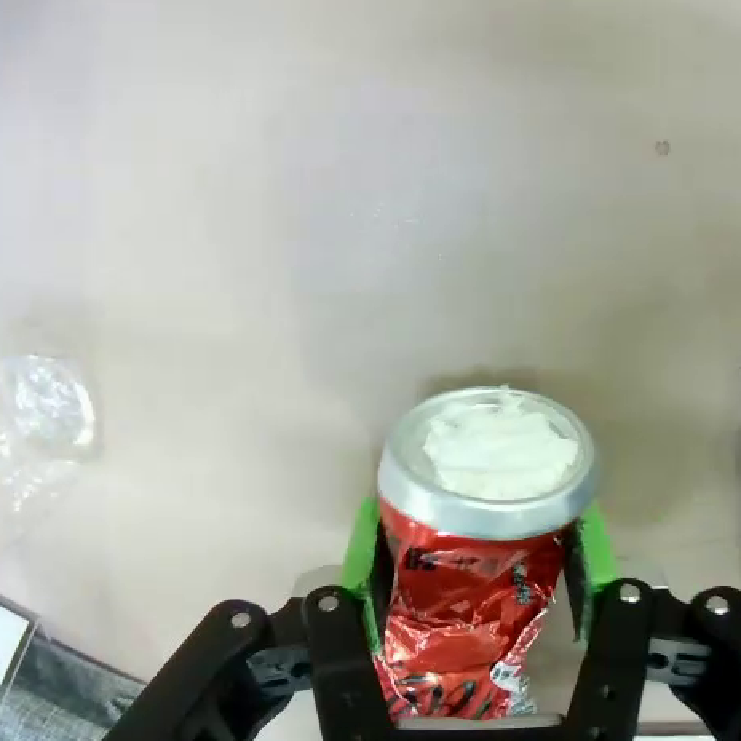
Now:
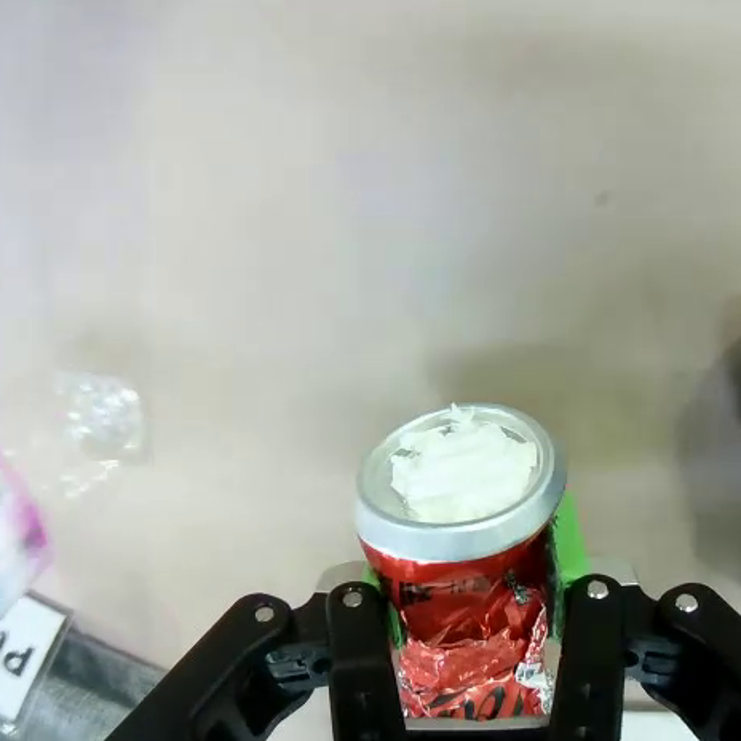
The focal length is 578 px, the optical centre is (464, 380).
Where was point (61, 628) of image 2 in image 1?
[25, 634]
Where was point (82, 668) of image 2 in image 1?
[51, 674]
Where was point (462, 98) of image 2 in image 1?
[484, 8]
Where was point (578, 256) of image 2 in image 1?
[631, 217]
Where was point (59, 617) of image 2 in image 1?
[23, 622]
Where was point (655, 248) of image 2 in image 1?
[726, 211]
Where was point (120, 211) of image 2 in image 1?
[57, 162]
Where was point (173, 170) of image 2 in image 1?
[116, 108]
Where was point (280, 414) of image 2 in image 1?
[249, 409]
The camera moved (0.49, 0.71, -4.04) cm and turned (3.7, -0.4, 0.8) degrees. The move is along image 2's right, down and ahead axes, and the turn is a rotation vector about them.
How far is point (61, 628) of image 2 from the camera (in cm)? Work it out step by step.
In image 1: (25, 634)
Lens distortion: too large to triangulate
Depth: about 24.5 cm
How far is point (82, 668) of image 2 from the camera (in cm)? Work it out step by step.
In image 1: (51, 674)
Lens distortion: too large to triangulate
Depth: about 24.4 cm
